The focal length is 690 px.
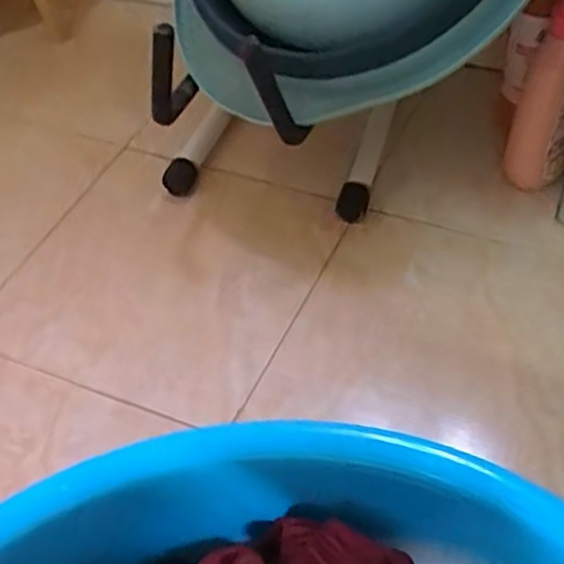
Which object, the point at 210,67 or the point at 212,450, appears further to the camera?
the point at 210,67

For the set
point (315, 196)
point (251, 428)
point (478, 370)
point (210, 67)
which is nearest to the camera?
point (251, 428)

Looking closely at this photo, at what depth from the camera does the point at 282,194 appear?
0.782 metres

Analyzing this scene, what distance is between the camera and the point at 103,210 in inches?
31.70

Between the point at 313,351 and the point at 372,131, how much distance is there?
24.1cm

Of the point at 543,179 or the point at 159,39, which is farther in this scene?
the point at 543,179

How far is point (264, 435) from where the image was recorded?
0.390 m

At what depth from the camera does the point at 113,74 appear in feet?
3.184

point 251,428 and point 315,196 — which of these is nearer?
point 251,428

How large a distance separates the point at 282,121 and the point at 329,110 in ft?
0.154

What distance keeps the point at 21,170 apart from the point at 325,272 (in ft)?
1.336

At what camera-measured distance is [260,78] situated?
0.573m

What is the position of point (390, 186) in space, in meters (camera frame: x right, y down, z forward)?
(0.118, -0.102, 0.759)

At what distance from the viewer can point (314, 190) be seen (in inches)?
30.18

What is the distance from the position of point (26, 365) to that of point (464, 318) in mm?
413

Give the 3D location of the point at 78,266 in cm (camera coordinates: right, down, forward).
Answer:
(-21.2, -1.4, 76.0)

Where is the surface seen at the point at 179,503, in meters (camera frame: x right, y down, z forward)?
(-0.061, 0.131, 0.403)

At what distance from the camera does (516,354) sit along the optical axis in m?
0.594

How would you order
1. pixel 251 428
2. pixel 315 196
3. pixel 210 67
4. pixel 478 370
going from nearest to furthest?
1. pixel 251 428
2. pixel 478 370
3. pixel 210 67
4. pixel 315 196

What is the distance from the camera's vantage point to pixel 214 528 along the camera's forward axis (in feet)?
1.372

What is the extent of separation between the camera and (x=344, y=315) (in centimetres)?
65.7

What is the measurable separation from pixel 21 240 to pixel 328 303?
36.2cm

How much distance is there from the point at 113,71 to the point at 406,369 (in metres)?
0.601
